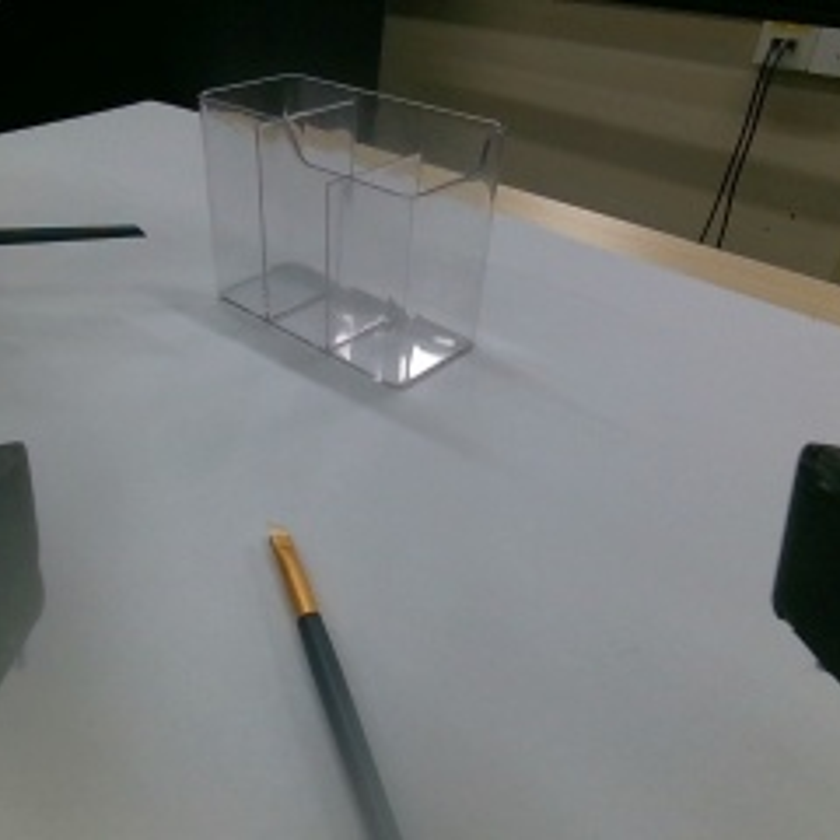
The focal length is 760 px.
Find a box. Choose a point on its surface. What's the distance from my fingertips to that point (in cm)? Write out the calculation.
Where the fingertips would meet: pixel (395, 462), depth: about 11.2 cm
Box: pixel (348, 218), depth: about 29.9 cm
Ahead = object depth - fingertip depth = 29.9 - 11.2 = 18.7 cm
Right of the fingertips: about -0.4 cm
Down from the fingertips: about -8.5 cm
Distance = sqrt(ahead^2 + right^2 + down^2) = sqrt(18.7^2 + (-0.4)^2 + (-8.5)^2) = 20.5 cm
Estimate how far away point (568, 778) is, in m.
0.186
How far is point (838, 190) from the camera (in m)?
1.293
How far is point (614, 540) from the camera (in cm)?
25.3
